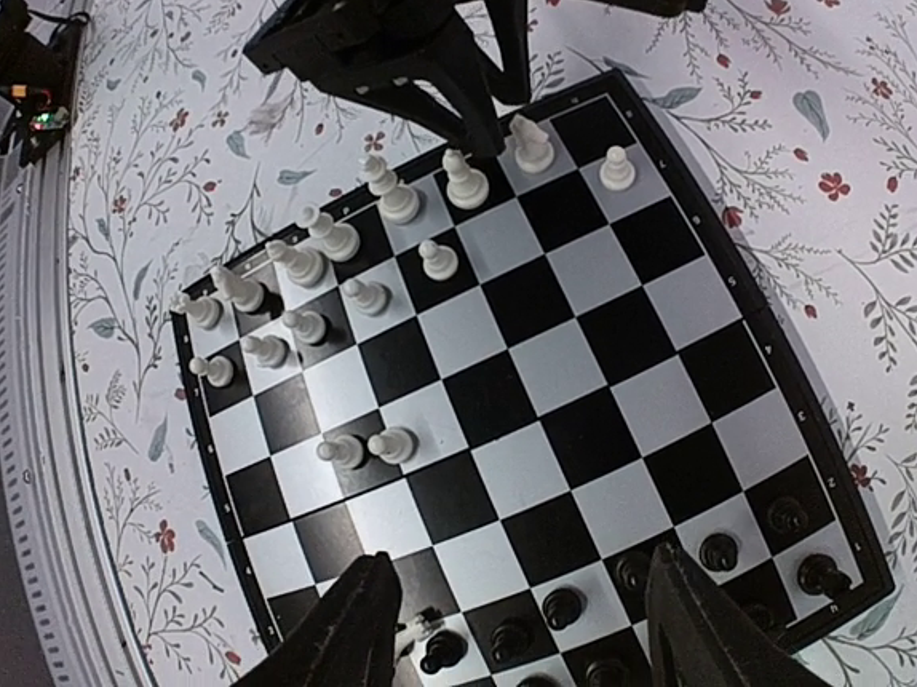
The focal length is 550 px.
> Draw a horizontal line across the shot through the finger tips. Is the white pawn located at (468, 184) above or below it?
above
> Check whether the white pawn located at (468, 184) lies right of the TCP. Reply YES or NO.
NO
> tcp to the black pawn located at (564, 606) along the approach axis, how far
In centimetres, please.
5.9
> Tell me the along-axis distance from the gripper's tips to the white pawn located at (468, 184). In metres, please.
0.177
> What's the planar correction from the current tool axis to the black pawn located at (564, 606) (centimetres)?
2.0 to the right / 10.3 down
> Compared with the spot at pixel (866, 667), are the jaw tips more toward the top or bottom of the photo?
top
